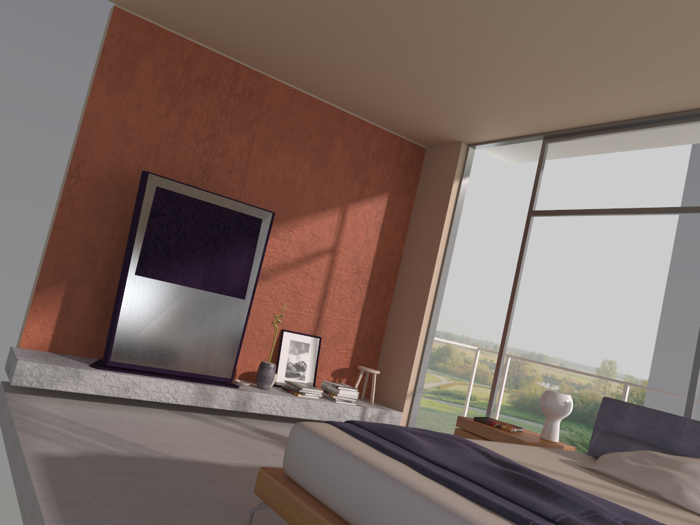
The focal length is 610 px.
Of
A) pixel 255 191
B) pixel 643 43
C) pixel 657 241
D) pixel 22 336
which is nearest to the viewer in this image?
pixel 643 43

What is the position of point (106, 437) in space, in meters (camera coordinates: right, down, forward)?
(-1.54, 1.11, 3.83)

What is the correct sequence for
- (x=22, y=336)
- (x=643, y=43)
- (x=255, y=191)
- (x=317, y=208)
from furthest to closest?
(x=317, y=208)
(x=255, y=191)
(x=22, y=336)
(x=643, y=43)

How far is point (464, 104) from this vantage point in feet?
17.8

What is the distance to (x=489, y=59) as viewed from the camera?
175 inches

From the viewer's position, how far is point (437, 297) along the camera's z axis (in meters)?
6.30

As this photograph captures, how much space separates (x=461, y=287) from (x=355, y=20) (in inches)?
760

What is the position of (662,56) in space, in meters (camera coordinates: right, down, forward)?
(2.00, -1.32, 3.88)

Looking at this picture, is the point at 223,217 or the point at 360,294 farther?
the point at 360,294

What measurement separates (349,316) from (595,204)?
19.1 metres

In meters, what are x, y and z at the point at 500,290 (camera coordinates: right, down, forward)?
(5.68, 1.04, 22.86)

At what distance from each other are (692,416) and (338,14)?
12.0ft

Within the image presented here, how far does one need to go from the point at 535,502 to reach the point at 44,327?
13.6 ft

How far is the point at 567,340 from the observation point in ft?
73.6

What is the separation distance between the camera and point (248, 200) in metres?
5.74

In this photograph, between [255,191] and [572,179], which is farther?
[572,179]

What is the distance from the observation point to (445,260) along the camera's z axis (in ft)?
20.8

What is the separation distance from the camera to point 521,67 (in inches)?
176

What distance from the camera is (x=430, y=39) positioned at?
172 inches

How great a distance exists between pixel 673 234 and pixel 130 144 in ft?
72.9

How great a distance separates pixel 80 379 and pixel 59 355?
514 millimetres

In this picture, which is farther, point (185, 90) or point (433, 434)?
point (185, 90)

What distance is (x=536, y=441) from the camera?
13.3ft
